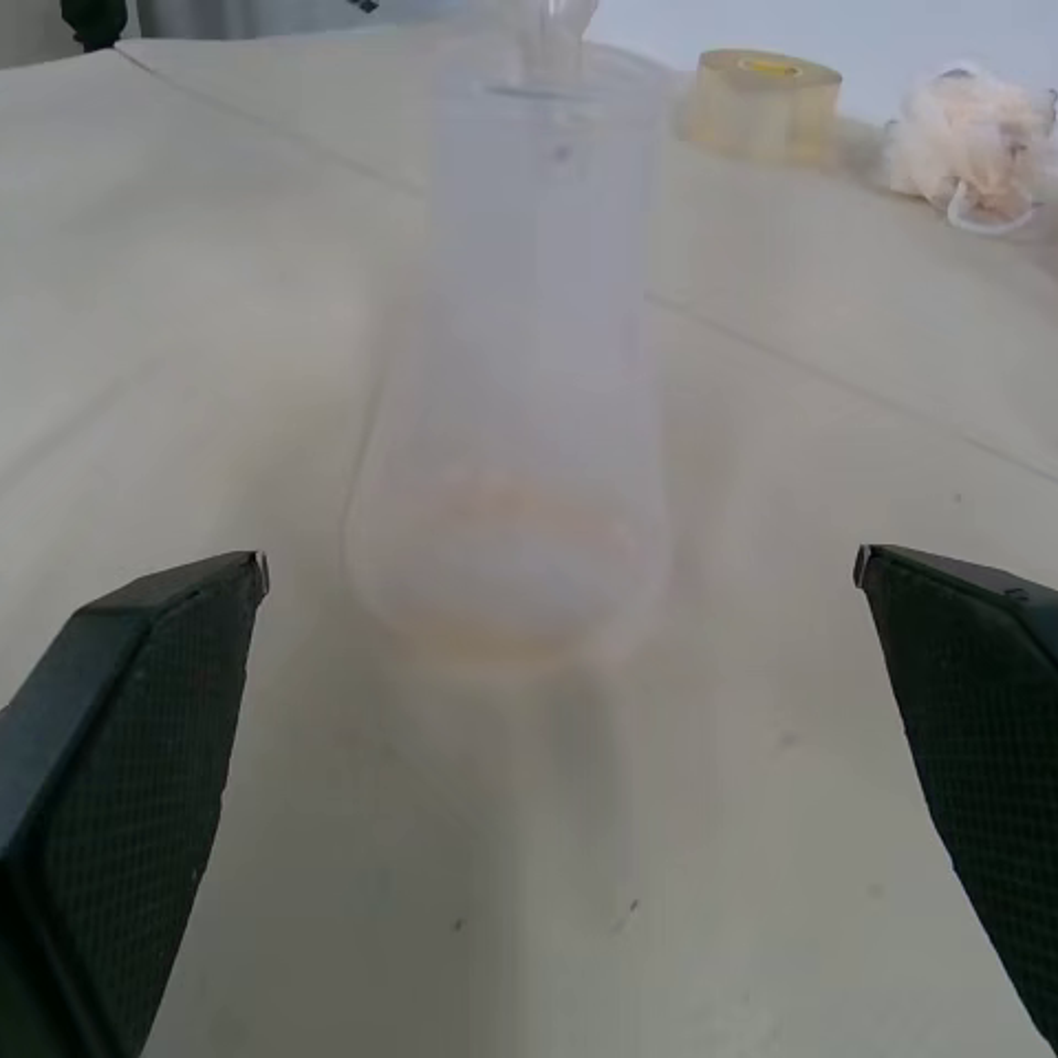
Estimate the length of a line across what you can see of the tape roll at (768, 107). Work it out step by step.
True size ≈ 9.7 cm
Endpoints: (692, 95), (833, 118)
Size in the image = √((833 − 692)² + (118 − 95)²) = 143 px
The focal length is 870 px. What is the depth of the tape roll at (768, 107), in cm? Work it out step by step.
Distance from the camera = focal length × true size / size in the image = 870 × 9.7 / 143 = 59.0 cm
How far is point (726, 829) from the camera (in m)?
0.190
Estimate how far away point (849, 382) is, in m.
0.357
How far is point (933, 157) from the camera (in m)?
0.528
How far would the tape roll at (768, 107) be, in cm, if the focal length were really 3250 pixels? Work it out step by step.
Distance from the camera = focal length × true size / size in the image = 3250 × 9.7 / 143 = 220.5 cm
